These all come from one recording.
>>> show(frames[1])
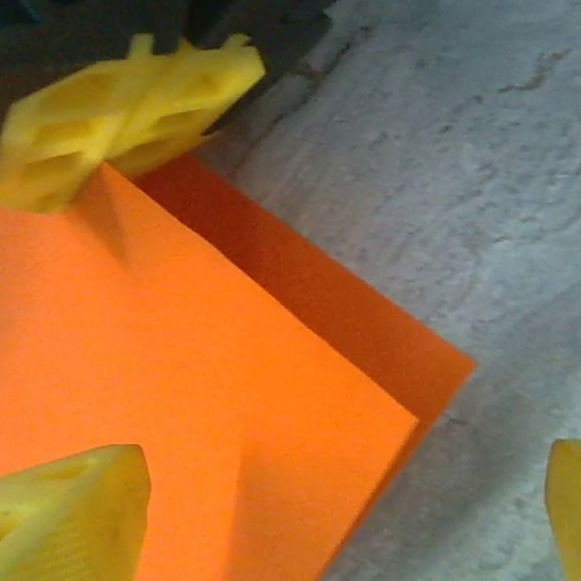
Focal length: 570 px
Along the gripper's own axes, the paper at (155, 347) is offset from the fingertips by 36 millimetres to the left, 10 millimetres up and 22 millimetres forward.
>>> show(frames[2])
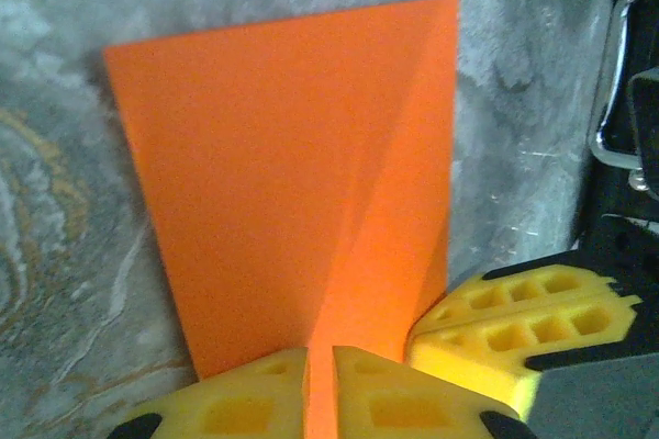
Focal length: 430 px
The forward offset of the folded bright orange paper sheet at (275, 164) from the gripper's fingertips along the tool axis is 7 millimetres.
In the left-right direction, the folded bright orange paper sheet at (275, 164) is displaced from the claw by 8 millimetres to the left.
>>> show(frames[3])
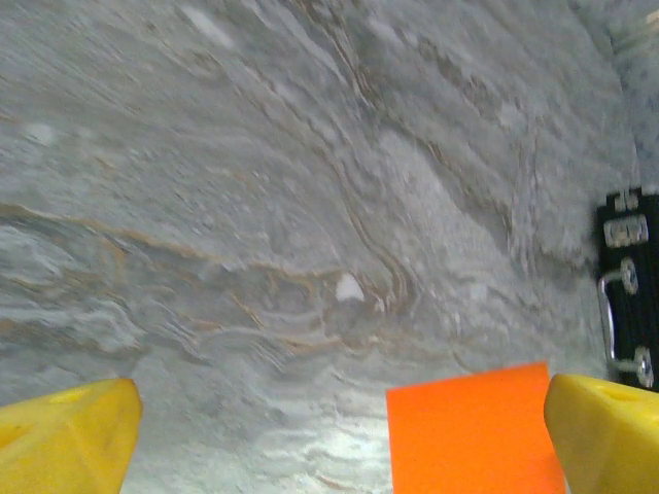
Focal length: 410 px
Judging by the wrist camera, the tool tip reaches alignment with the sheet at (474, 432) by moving down.
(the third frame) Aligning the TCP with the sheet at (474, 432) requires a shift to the right.
